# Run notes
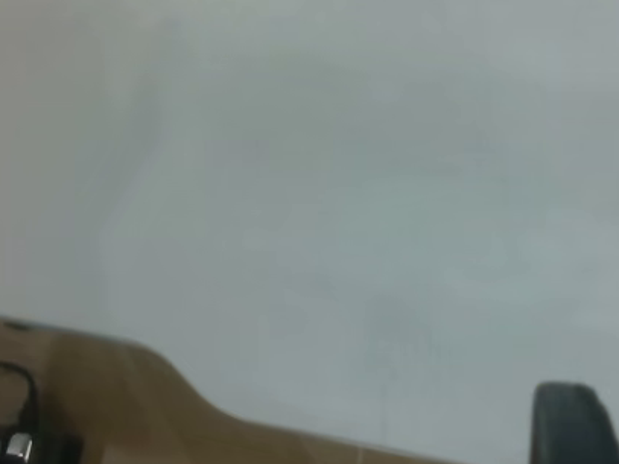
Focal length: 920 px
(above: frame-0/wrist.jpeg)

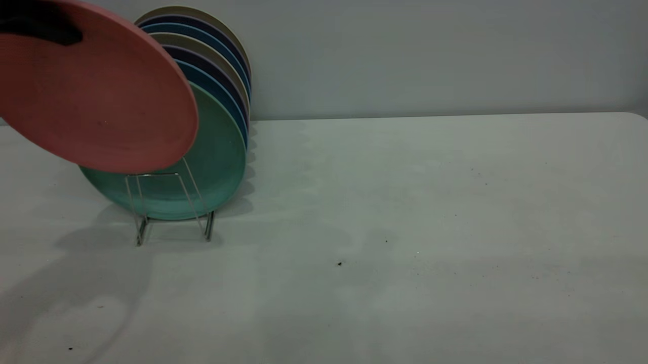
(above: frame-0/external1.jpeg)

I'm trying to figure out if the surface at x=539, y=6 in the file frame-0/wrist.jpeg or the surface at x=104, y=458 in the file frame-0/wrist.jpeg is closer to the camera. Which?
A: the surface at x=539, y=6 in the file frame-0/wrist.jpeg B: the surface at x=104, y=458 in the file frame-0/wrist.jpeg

A

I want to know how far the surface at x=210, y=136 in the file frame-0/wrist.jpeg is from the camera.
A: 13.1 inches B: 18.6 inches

B

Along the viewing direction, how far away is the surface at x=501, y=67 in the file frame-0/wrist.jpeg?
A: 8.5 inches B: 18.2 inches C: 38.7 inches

B

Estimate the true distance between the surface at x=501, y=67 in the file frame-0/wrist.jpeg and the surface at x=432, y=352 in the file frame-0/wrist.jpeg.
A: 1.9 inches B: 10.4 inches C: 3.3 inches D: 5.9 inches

D

